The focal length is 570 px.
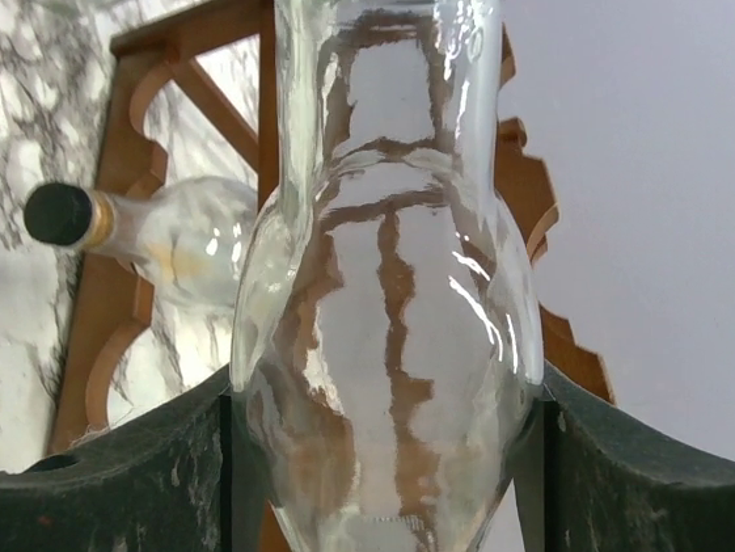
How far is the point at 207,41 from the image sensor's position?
40.4cm

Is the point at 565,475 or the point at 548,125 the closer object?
the point at 565,475

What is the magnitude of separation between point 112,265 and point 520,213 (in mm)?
222

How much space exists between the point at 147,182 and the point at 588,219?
429mm

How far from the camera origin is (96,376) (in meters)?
0.30

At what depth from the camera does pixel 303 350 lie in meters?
0.10

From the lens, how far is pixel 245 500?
0.352 feet

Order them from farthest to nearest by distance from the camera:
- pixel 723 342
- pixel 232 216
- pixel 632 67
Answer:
pixel 632 67 → pixel 723 342 → pixel 232 216

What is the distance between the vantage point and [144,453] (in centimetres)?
7.8

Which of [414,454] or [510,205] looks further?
[510,205]

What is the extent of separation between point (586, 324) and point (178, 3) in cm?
49.5

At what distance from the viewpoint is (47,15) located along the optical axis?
36.3cm

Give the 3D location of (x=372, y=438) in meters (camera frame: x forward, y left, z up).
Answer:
(0.097, -0.001, -0.028)

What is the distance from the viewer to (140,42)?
406 millimetres

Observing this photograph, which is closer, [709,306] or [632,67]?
[709,306]

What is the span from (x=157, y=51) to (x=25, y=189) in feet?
0.49

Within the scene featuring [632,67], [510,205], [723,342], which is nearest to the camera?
[510,205]

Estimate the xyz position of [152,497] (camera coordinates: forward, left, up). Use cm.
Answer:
(7.2, 2.6, -2.7)

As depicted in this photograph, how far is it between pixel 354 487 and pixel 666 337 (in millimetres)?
533

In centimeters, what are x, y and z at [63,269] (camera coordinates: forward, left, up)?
(32.3, 16.5, 0.4)

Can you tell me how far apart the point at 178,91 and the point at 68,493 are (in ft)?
1.57

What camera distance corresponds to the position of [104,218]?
270 millimetres

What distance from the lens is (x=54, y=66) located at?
0.36m
